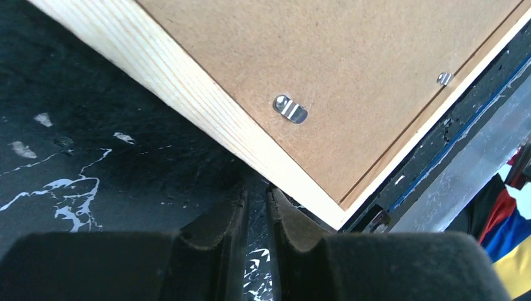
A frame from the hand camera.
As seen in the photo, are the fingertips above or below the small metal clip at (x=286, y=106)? Below
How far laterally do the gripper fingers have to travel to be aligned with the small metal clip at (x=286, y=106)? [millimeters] Right 14 mm
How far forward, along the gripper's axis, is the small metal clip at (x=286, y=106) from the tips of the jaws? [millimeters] 12 mm
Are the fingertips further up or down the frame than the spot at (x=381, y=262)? Up
